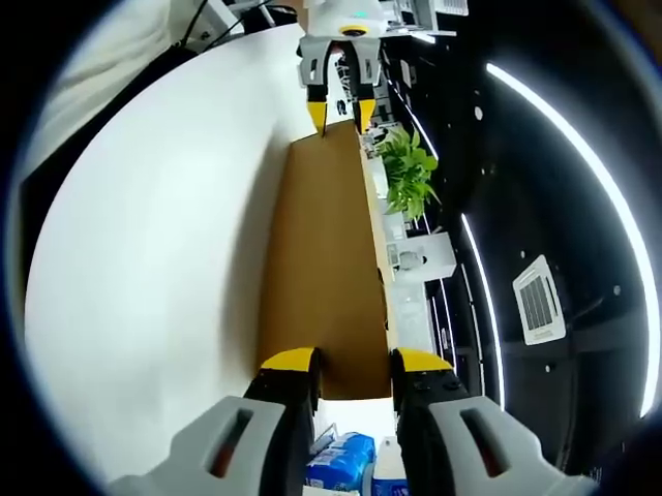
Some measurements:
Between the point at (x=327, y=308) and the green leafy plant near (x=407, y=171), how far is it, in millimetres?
Close to 726 millimetres.
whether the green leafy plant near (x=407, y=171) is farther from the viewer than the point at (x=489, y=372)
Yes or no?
no
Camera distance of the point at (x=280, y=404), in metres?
About 0.059 metres from the camera.
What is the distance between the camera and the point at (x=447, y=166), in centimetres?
That's 409.9 centimetres.
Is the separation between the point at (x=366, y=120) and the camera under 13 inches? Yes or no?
yes
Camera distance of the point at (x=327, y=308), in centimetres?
I'd estimate 13.0 centimetres.
